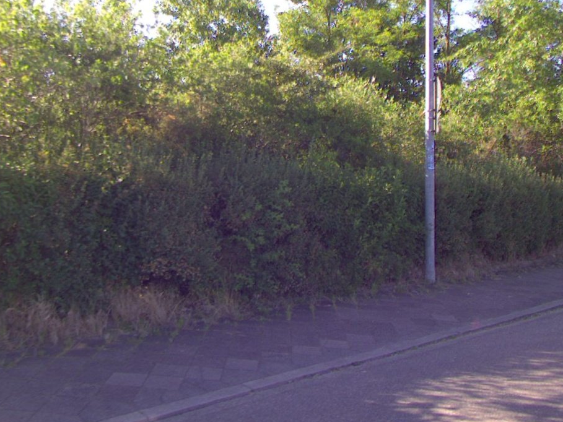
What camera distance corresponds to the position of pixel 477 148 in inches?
572

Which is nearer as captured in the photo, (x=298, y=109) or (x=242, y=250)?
(x=242, y=250)

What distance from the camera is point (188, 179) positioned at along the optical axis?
23.4 ft

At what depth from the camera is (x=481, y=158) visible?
1423cm

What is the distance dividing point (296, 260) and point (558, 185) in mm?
8296

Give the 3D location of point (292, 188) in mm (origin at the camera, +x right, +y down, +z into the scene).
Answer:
(125, -287, 8080)

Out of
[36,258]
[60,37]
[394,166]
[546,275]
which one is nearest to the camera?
[36,258]

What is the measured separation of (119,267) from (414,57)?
2495 cm

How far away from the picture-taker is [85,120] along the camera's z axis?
791 centimetres

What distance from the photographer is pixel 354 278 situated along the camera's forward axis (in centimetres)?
913

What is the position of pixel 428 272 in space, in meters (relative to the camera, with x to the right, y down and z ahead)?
(2.40, 0.96, 10.37)

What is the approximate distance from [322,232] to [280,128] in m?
2.06

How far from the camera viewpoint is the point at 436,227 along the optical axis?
10.4 metres

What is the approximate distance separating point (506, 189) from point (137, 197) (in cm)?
822

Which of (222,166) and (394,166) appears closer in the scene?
(222,166)

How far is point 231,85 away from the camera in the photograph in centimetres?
909

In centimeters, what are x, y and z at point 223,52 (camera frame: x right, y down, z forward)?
(-87, -231, 919)

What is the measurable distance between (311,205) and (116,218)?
2.84 meters

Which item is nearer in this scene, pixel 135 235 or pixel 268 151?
pixel 135 235

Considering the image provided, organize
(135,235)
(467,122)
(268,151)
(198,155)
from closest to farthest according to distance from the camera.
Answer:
(135,235)
(198,155)
(268,151)
(467,122)

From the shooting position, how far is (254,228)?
7.57 m

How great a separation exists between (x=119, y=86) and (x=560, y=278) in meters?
8.16

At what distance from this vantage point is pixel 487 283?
1030 cm
